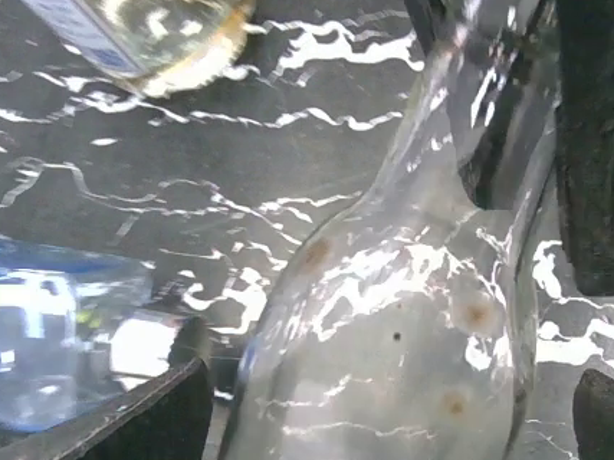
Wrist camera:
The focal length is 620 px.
**Question:** Suppose the silver-capped bottle at <148, 15> was the goal and the gripper had been traveling to the right as the camera sees it. Has it overshot or stopped short? Return JSON.
**Answer:** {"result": "overshot"}

**Question:** Using clock directions with 12 straight ahead, is the silver-capped bottle at <148, 15> nearer 9 o'clock or 3 o'clock for someone behind the camera facing the same way? Return JSON.
**Answer:** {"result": "9 o'clock"}

